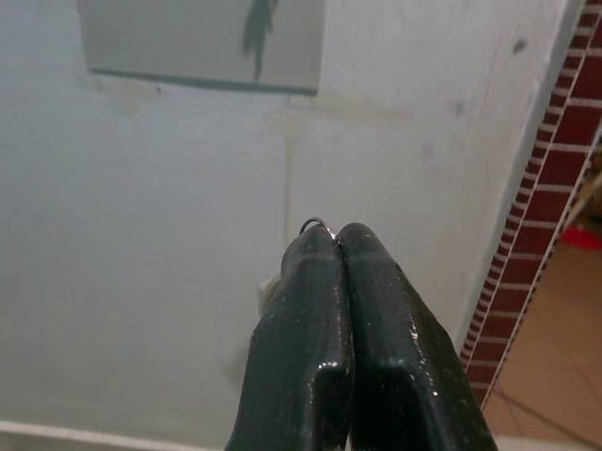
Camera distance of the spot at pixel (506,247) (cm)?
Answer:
The z-distance from the camera to the spot at pixel (506,247) is 50.3 cm.
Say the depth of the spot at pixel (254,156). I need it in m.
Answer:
From the lens, the spot at pixel (254,156) is about 0.506 m away.
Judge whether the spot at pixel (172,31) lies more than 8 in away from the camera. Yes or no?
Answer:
Yes.
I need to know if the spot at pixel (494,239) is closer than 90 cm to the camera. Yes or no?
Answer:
Yes.
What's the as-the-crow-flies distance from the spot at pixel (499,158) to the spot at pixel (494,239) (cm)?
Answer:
The direct distance between the spot at pixel (499,158) and the spot at pixel (494,239) works out to 11.4 cm.
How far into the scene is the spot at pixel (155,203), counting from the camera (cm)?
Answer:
In camera coordinates, the spot at pixel (155,203) has a depth of 55.0 cm.
